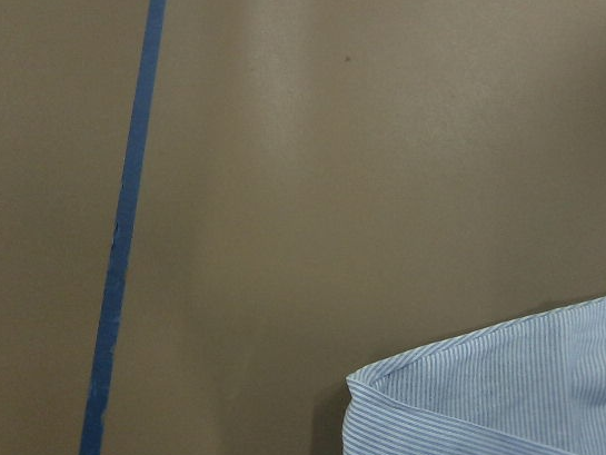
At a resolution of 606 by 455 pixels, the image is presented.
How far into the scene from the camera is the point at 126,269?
0.274 meters

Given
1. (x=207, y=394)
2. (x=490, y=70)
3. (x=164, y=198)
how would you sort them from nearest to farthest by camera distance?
(x=207, y=394)
(x=164, y=198)
(x=490, y=70)

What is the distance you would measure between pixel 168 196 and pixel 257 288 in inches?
2.79

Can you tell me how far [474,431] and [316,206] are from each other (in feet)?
0.479

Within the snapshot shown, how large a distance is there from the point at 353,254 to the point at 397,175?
5.6cm

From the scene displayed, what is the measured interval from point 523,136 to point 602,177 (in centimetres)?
5.6

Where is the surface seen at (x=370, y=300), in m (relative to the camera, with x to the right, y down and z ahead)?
(0.037, 0.040, 0.284)

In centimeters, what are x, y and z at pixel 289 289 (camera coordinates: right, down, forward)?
(-0.7, 3.4, 28.0)

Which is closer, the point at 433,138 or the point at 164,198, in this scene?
the point at 164,198

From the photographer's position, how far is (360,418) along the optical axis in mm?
250

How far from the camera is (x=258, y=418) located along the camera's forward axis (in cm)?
26.2

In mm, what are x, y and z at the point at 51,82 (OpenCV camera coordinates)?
(-143, -82, 296)

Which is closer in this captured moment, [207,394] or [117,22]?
[207,394]

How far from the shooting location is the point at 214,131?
0.983ft

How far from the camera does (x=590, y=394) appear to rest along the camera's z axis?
0.926ft

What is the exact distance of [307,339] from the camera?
0.901 ft

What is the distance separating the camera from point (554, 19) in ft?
1.144

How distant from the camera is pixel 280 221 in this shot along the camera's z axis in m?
0.290

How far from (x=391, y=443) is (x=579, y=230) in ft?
0.562

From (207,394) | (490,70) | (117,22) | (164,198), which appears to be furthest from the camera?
(490,70)

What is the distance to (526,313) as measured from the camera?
0.294 m

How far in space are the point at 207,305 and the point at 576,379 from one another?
20.7 cm

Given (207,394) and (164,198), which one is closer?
(207,394)
